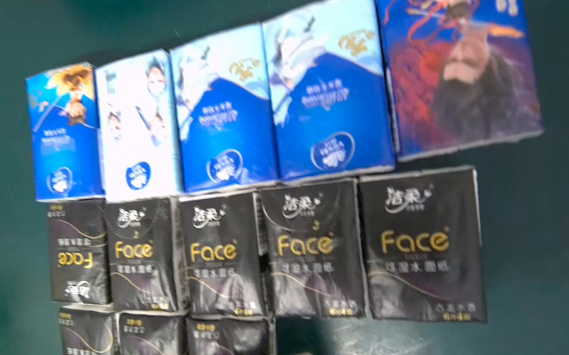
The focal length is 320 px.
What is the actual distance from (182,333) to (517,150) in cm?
18.9

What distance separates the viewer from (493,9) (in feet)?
0.497

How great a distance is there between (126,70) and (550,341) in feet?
0.814

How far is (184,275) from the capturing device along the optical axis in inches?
6.77

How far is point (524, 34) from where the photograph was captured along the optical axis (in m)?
0.150

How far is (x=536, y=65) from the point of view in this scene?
0.562 ft

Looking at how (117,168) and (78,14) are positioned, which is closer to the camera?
(117,168)

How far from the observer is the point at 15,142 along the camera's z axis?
0.220 meters

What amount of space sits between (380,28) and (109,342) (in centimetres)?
21.6

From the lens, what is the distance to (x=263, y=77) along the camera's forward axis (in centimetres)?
16.5

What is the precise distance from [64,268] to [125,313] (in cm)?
4.9

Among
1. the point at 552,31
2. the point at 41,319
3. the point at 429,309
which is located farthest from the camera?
the point at 41,319

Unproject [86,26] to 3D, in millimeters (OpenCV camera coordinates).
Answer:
(-140, -99, 215)

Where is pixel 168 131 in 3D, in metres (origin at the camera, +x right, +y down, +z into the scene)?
(-0.064, -0.023, 0.170)

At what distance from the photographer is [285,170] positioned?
0.160 metres

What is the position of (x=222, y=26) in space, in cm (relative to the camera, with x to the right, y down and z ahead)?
(-3.9, -8.5, 19.9)

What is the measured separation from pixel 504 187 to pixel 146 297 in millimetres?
190

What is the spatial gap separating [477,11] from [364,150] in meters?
0.067

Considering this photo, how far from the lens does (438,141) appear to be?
5.97 inches

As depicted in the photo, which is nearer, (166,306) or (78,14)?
(166,306)

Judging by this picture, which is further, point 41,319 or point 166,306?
point 41,319

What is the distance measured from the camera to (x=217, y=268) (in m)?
0.165

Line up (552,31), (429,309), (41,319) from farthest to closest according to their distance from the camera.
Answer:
(41,319) → (552,31) → (429,309)
